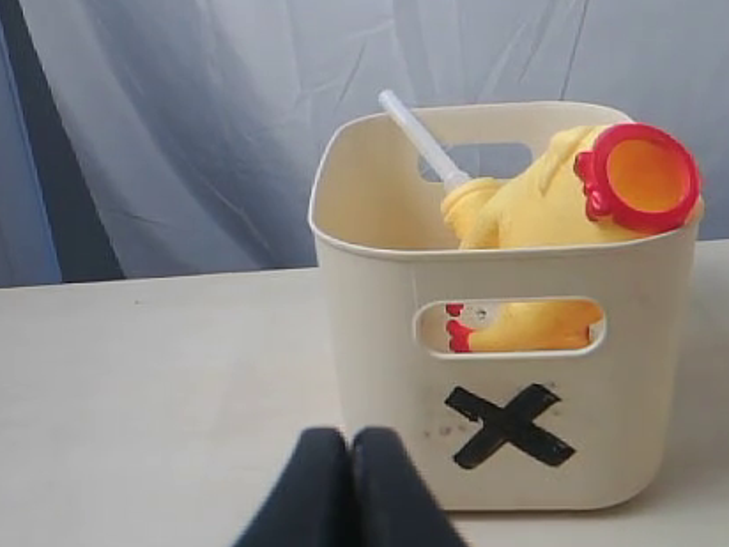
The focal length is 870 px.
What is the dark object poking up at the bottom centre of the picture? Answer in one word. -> gripper
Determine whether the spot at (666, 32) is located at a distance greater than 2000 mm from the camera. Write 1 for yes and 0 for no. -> 0
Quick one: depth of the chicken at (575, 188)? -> approximately 413 mm
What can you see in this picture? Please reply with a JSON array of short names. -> ["cream plastic bin", "yellow and red rubber toy", "translucent white tube", "black tape X", "white tabletop", "pale curtain", "dark gripper fingers"]
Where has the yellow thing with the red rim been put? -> in the cream bin
